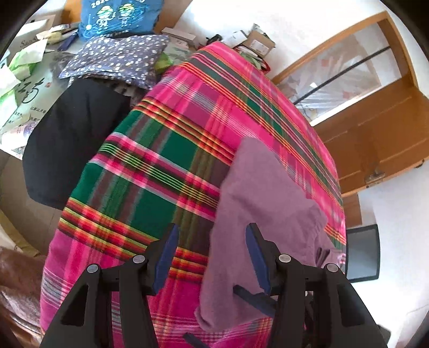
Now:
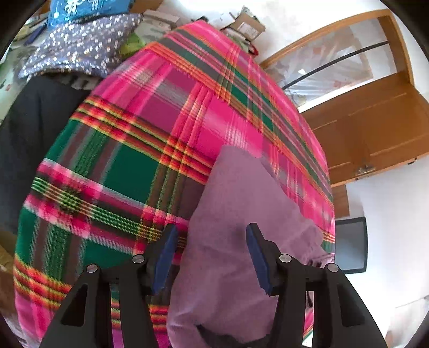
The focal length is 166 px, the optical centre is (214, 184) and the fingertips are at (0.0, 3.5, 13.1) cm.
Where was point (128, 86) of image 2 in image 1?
[173, 94]
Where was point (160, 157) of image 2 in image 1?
[198, 143]
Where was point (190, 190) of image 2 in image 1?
[219, 167]
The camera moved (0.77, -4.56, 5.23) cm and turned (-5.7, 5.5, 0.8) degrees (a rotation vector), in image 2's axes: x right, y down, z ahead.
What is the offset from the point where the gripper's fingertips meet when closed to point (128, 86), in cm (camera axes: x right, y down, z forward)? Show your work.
Same point in image 1: (173, 94)
Lens distortion: too large to triangulate
Depth by eye ~ 12.3 cm
Right of the camera ~ -8.2 cm
Down from the camera ~ -9.4 cm
Offset = (right, down, depth) - fingertips = (-8.2, -9.4, 12.3) - (0.0, 3.5, 13.1) = (-8.2, -12.9, -0.8) cm
Between the fingers? no
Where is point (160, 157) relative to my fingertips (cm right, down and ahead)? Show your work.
Same point in image 1: (198, 143)
Lens distortion: small
Corrected for the turn = (198, 143) rotated by (5.7, -5.5, -0.8) degrees = (180, 125)
Shift in y = 125 - 157 = -32 px
Pixels from centre = 125 - 184 = -59 px
Depth = (focal length * move down - pixels from centre * move ahead) / shift = (166 * (-4.56) - (-59) * 5.23) / (-32) = (-756.96 - (-308.57)) / (-32) = -448.39 / (-32) = 14.0 cm
Right of the camera ~ -4.8 cm
Down from the camera ~ -2.4 cm
Offset = (right, down, depth) - fingertips = (-4.8, -2.4, 14.0) - (0.0, 3.5, 13.1) = (-4.8, -5.9, 0.9) cm
Between the fingers? no
